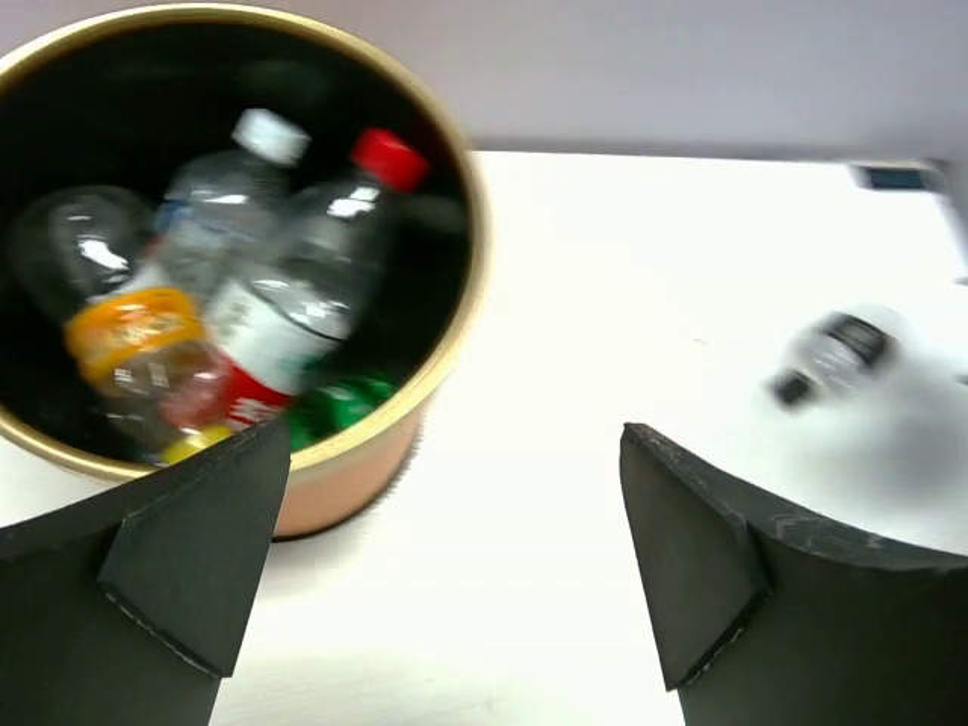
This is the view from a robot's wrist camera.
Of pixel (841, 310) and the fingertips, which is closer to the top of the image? pixel (841, 310)
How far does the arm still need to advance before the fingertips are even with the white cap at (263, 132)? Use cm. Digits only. 22.0
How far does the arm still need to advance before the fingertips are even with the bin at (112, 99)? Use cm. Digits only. 19.1
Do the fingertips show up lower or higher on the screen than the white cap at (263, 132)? lower
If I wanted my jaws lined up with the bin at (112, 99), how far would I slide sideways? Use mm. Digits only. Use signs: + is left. 166
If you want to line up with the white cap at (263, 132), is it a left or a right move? left
